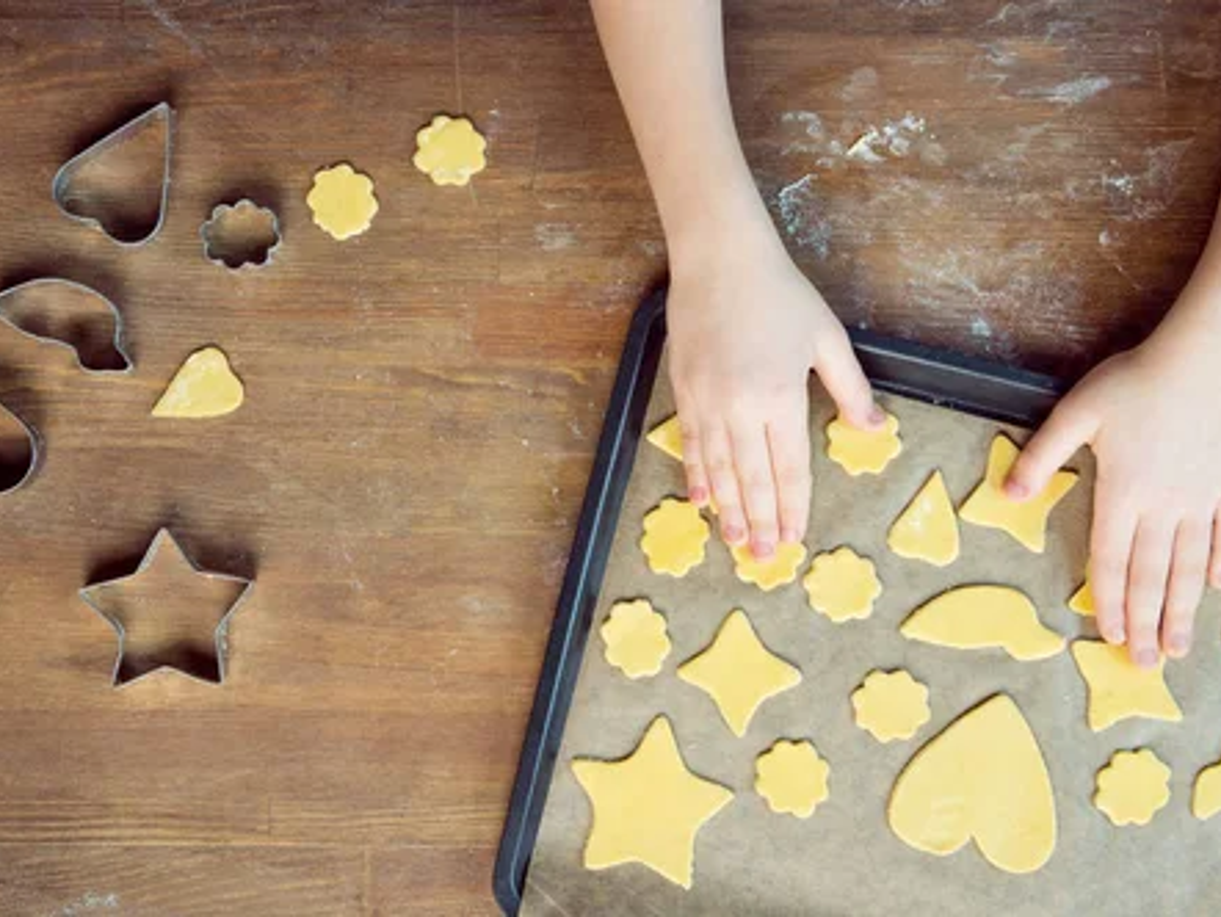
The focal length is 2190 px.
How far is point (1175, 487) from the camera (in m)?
0.813
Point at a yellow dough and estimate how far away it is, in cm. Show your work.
Pixel: (979, 791)
Edges: (893, 791), (1051, 791)
Span in pixels = 1051 - 893 = 158 px
True span ≈ 5.9 cm
Distance from the camera = focal length × true span / span in pixels = 2190 × 5.9 / 158 = 81.8 cm
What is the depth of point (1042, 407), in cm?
83.9
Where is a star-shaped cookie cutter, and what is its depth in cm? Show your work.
Pixel: (216, 631)
Edges: (81, 589), (227, 633)
Span in pixels = √((227 - 81)² + (633 - 589)²) = 152 px
True span ≈ 6.1 cm
Distance from the camera = focal length × true span / span in pixels = 2190 × 6.1 / 152 = 87.9 cm
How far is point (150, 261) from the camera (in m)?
0.886
